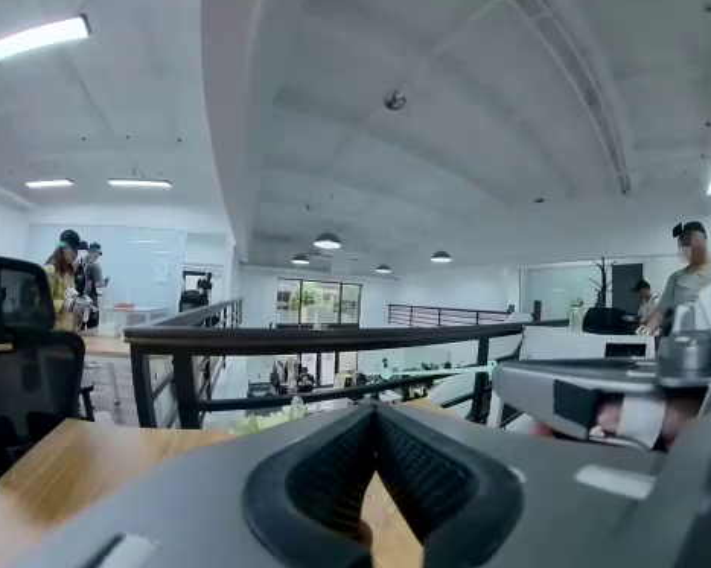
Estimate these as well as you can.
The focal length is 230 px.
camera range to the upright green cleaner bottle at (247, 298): No upright green cleaner bottle visible.
